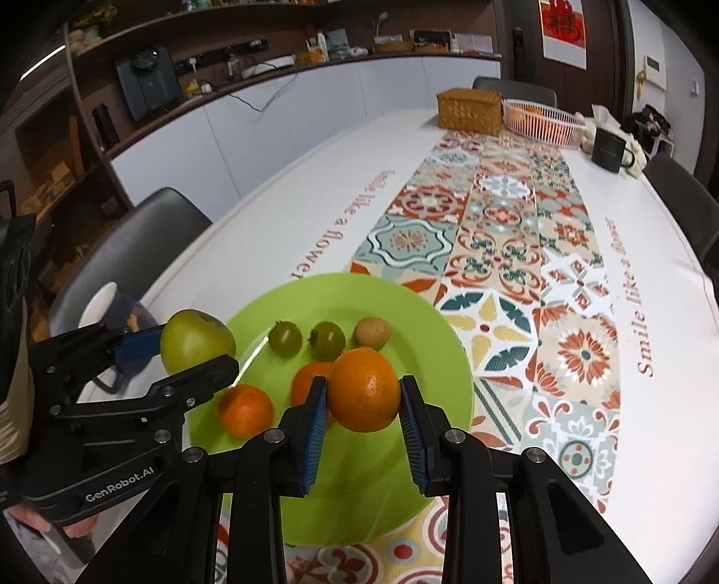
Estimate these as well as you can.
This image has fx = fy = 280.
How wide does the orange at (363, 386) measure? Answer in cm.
The orange at (363, 386): about 2.7 cm.
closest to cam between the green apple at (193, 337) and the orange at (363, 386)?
The orange.
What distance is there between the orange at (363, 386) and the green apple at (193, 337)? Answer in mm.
The distance is about 98 mm.
